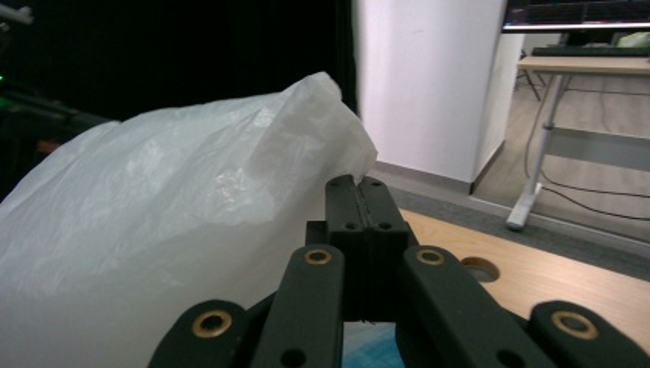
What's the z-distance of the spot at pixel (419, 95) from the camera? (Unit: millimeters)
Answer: 1772 millimeters
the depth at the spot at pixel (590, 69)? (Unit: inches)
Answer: 45.6 inches
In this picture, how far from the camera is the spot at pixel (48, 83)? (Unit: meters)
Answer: 1.005 meters
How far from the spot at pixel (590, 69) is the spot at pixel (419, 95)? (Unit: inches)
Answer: 29.6 inches
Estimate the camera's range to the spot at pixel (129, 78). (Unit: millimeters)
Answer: 1173 millimeters
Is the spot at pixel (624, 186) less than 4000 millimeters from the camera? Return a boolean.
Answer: true
